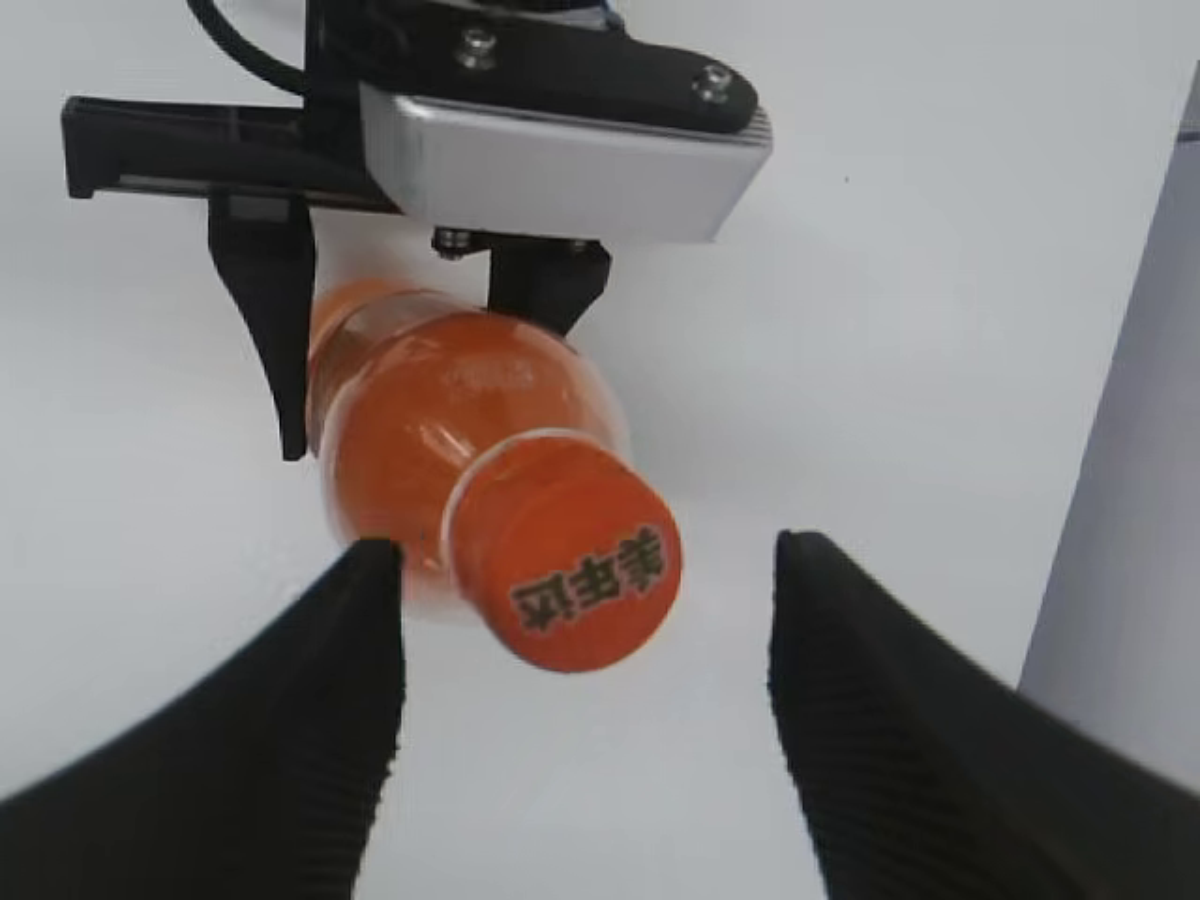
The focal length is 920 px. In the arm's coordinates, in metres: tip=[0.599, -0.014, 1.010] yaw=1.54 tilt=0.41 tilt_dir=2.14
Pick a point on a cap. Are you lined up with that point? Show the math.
Cap: pixel (567, 570)
Spot straight below the gripper: (593, 606)
Offset right in the picture ≈ -0.003 m
Offset up in the picture ≈ 0.005 m
Picture right, in the arm's axes = (cos(yaw), sin(yaw)) = (cos(1.54), sin(1.54)) = (0.031, 1.000)
Picture up, in the arm's axes = (-sin(yaw), cos(yaw)) = (-1.000, 0.031)
Move = offset right × picture right + offset up × picture up = -0.003 × (0.031, 1.000) + 0.005 × (-1.000, 0.031) = (-0.005, -0.003) m
New position = tip + move = (0.599, -0.014) + (-0.005, -0.003) = (0.594, -0.017) m
Distance to move = √((-0.005)² + (-0.003)²) = 0.006 m
Lined up (within 0.02 m)? 0.006 < 0.02, so yes
